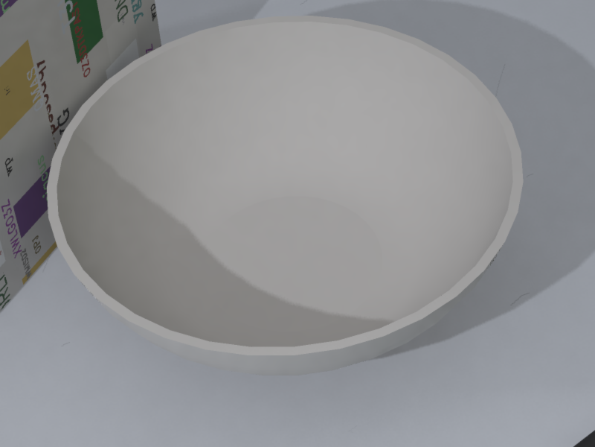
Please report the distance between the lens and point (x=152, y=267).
549 mm
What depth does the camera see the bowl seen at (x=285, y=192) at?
575 mm
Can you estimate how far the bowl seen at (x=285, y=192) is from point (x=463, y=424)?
107 mm
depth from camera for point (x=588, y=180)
576 mm
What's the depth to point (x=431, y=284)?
535 mm
